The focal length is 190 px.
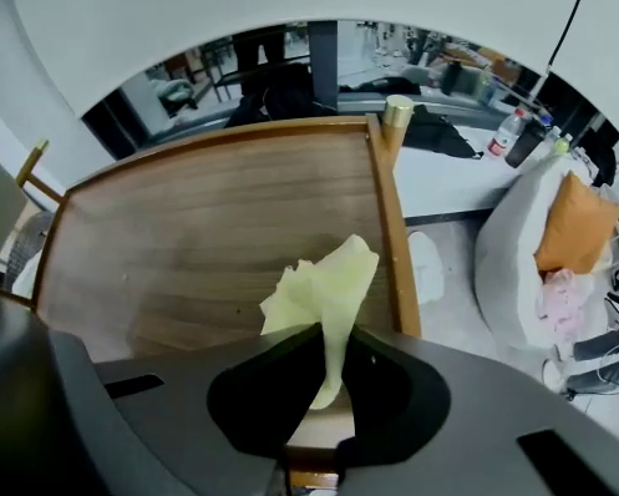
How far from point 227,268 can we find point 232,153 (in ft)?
0.42

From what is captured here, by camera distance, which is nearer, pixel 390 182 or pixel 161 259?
pixel 390 182

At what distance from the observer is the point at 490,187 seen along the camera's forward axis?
0.56 meters

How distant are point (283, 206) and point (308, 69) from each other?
79.8 cm

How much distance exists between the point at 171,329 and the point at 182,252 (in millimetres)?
66

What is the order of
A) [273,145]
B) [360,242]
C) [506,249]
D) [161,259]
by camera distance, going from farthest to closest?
1. [506,249]
2. [273,145]
3. [161,259]
4. [360,242]

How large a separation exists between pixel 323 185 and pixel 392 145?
3.19 inches

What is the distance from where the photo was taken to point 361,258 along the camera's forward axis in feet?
0.40

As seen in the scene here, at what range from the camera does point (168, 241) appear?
0.536 ft

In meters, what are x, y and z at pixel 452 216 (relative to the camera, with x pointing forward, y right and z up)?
(0.755, 0.694, 0.148)

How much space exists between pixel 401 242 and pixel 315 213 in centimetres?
6.9

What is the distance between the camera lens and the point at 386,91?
627 millimetres

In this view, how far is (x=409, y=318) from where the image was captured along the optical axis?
0.319 feet

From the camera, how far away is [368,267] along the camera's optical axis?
4.64 inches

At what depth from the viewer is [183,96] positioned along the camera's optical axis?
3.132ft

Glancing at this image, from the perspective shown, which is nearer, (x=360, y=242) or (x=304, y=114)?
(x=360, y=242)

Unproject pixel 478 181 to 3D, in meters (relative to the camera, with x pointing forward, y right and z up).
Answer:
(0.543, 0.664, 0.257)

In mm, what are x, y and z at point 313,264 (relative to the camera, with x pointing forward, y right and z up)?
(134, 3, -12)

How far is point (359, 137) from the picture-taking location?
0.555 ft

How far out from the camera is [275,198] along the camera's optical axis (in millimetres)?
158

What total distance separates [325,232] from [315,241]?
0.033ft

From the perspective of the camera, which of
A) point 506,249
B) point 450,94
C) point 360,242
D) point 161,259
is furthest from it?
point 450,94

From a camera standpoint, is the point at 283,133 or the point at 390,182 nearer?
the point at 390,182
